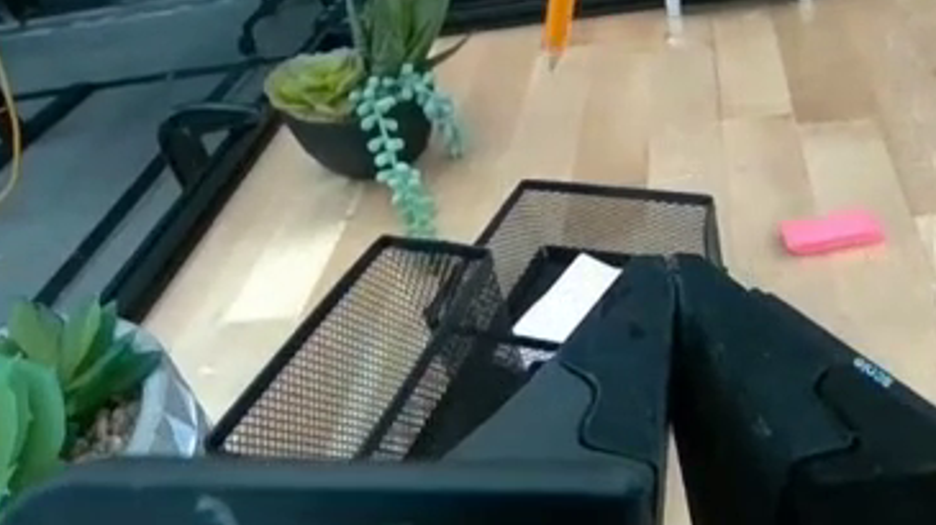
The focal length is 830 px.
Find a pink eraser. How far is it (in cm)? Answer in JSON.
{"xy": [847, 229], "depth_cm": 42.1}
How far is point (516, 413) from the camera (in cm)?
6.5
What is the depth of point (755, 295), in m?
0.092
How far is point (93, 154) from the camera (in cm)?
241.7
